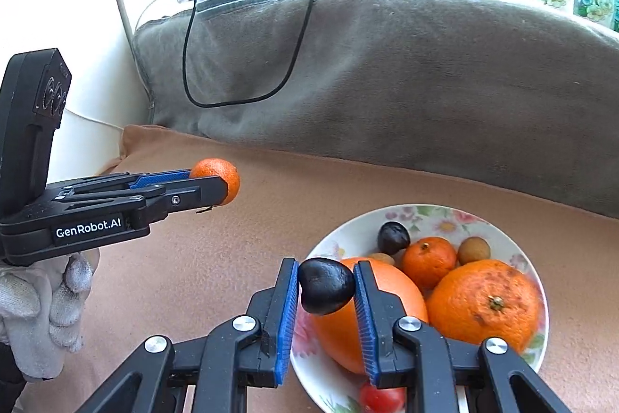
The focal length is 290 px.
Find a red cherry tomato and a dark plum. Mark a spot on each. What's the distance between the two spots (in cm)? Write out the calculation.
Red cherry tomato: pixel (382, 400), depth ≈ 12.2 cm
Dark plum: pixel (326, 286), depth ≈ 10.3 cm
Difference in the image plane ≈ 7.9 cm
Depth difference = 12.2 - 10.3 = 1.9 cm
Distance = √(difference in the image plane² + depth difference²) = √(7.9² + 1.9²) = 8.1 cm
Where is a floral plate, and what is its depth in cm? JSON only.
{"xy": [340, 388], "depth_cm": 14.4}
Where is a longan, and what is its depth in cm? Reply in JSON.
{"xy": [474, 251], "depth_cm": 18.2}
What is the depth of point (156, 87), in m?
0.402
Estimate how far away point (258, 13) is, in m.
0.241
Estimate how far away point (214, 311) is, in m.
0.214
